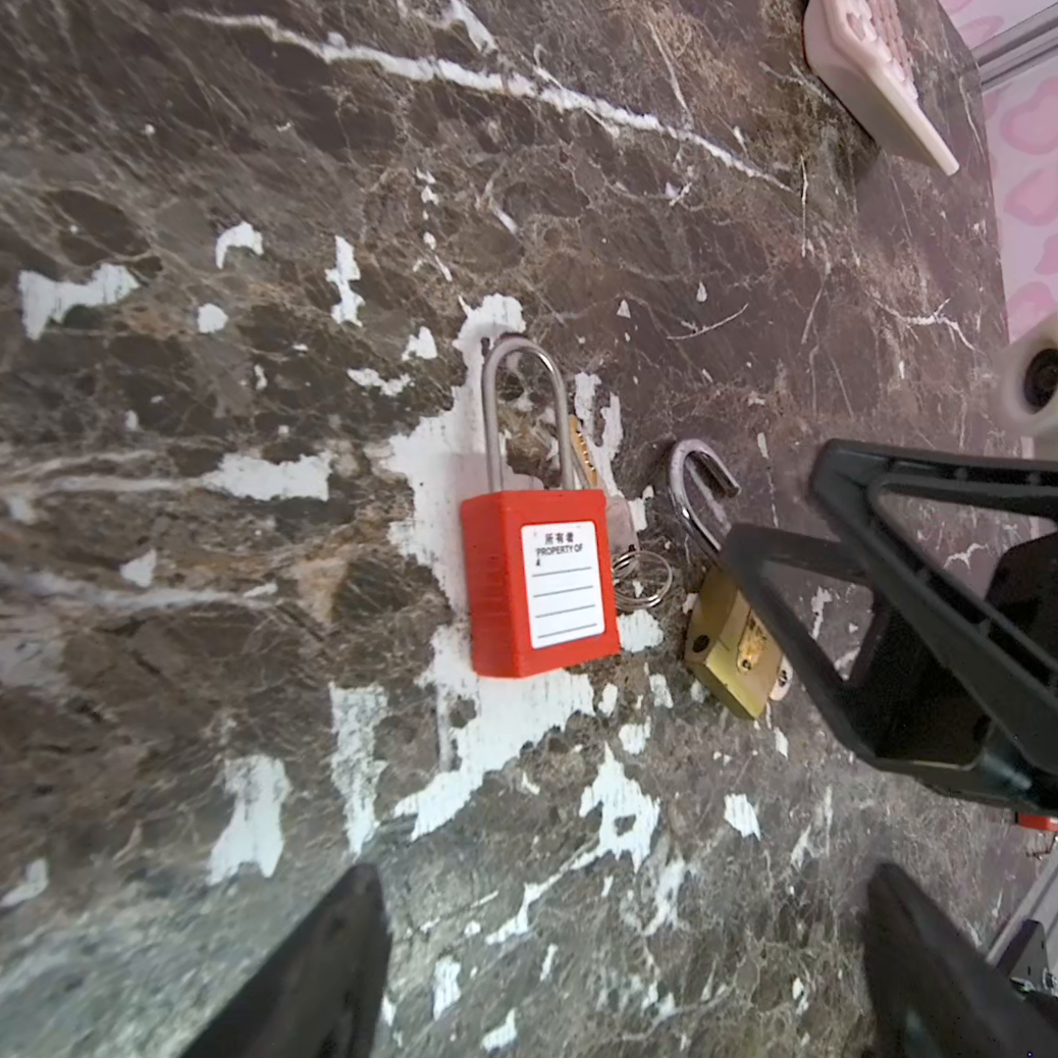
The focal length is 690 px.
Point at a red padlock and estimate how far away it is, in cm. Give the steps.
Pixel: (533, 534)
Edges: (461, 510), (605, 499)
Span in pixels = √((605 − 461)² + (510 − 499)²) = 144 px
Actual span ≈ 4.1 cm
Depth = focal length × actual span ÷ span in pixels = 690 × 4.1 ÷ 144 = 19.6 cm
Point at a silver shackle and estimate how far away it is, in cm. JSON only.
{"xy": [513, 344], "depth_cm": 19.5}
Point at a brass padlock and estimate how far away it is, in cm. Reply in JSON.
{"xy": [737, 662], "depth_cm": 24.9}
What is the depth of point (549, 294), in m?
0.222
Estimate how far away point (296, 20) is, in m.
0.169
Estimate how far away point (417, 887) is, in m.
0.168
